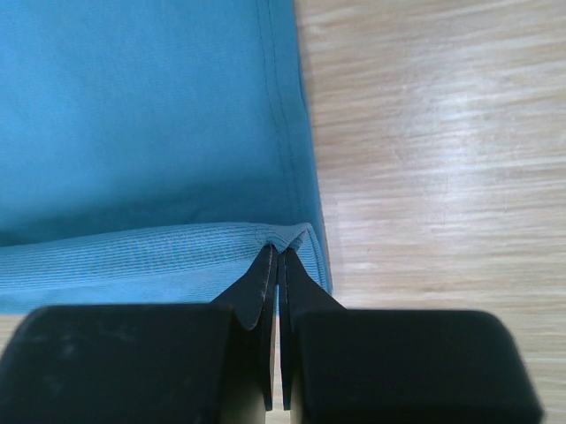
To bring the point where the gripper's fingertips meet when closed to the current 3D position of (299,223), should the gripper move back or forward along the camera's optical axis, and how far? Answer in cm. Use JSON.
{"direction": "forward", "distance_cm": 4.6}

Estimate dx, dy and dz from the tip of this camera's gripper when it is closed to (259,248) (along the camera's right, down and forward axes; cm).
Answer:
(-0.9, -0.1, 0.9)

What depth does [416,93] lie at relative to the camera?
0.527ft

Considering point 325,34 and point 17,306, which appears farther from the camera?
point 17,306

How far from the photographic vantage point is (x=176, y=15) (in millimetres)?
162

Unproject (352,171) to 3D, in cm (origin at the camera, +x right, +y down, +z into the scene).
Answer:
(3.6, -2.1, 18.2)

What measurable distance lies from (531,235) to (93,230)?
0.856 feet

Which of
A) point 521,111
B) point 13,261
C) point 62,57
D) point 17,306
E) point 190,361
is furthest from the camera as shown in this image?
point 17,306

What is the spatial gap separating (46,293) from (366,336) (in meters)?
0.267

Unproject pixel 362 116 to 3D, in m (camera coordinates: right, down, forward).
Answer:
(0.038, -0.047, 0.169)

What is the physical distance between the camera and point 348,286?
214mm

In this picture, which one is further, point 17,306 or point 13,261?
point 17,306

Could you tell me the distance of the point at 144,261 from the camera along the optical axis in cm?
18.1

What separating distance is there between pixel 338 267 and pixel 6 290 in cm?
19.9

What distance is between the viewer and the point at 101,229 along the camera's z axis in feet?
0.739

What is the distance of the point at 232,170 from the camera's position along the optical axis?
7.54 inches

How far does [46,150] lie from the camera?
0.674 feet

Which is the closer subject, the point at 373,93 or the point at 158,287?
the point at 373,93

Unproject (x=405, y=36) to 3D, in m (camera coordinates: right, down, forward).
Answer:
(0.053, -0.077, 0.152)

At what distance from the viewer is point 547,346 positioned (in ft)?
0.685

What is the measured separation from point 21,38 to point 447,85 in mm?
217

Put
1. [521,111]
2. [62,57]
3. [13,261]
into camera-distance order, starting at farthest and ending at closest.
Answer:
[13,261] > [62,57] > [521,111]

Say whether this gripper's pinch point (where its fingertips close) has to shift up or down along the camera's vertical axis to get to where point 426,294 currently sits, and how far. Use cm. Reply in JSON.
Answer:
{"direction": "down", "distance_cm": 3.2}

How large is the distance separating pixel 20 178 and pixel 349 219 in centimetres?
20.7

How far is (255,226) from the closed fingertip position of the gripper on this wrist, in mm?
19

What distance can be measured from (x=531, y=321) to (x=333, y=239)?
5.03 inches

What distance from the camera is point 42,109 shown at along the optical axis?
0.195 meters
